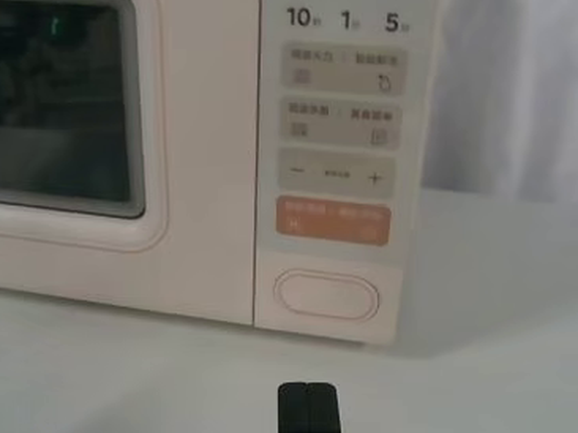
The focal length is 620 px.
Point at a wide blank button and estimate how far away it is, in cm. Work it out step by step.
Location: (324, 294)
Endpoints: (275, 288), (378, 301)
Size in pixels = √((378 - 275)² + (301 - 288)²) = 104 px
Actual size ≈ 5.7 cm
Distance = focal length · actual size / size in pixels = 620 · 5.7 / 104 = 34.0 cm
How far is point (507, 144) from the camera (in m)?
0.64
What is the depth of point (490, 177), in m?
0.66
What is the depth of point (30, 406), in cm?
31.7
